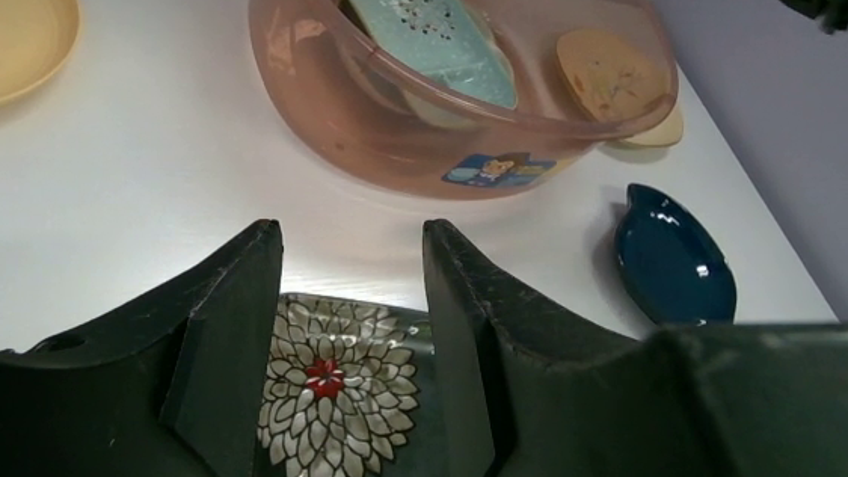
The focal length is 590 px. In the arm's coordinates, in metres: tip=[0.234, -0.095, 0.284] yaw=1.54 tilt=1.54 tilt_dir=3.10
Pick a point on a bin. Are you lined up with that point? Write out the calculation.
Bin: pixel (338, 94)
Where the gripper would land, going straight down: (182, 448)
Gap right in the image ~ 0.062 m
Gap up in the image ~ 0.241 m
Image right, in the arm's axes = (cos(yaw), sin(yaw)) = (cos(1.54), sin(1.54)) = (0.031, 1.000)
Image up, in the arm's axes = (-sin(yaw), cos(yaw)) = (-1.000, 0.031)
Move = gap right * image right + gap up * image up = 0.062 * (0.031, 1.000) + 0.241 * (-1.000, 0.031) = (-0.239, 0.069) m
New position = tip + move = (0.234, -0.095) + (-0.239, 0.069) = (-0.005, -0.026) m
Distance to move = sqrt((-0.239)**2 + 0.069**2) = 0.249 m
Lined up (within 0.02 m)? 0.249 >= 0.02, so no
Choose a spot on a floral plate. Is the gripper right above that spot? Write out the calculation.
Floral plate: pixel (338, 388)
Where the gripper would land, going straight down: (182, 448)
Gap right in the image ~ 0.097 m
Gap up in the image ~ 0.045 m
Image right, in the arm's axes = (cos(yaw), sin(yaw)) = (cos(1.54), sin(1.54)) = (0.031, 1.000)
Image up, in the arm's axes = (-sin(yaw), cos(yaw)) = (-1.000, 0.031)
Move = gap right * image right + gap up * image up = 0.097 * (0.031, 1.000) + 0.045 * (-1.000, 0.031) = (-0.042, 0.098) m
New position = tip + move = (0.234, -0.095) + (-0.042, 0.098) = (0.192, 0.003) m
Distance to move = sqrt((-0.042)**2 + 0.098**2) = 0.107 m
Lined up (within 0.02 m)? 0.107 >= 0.02, so no
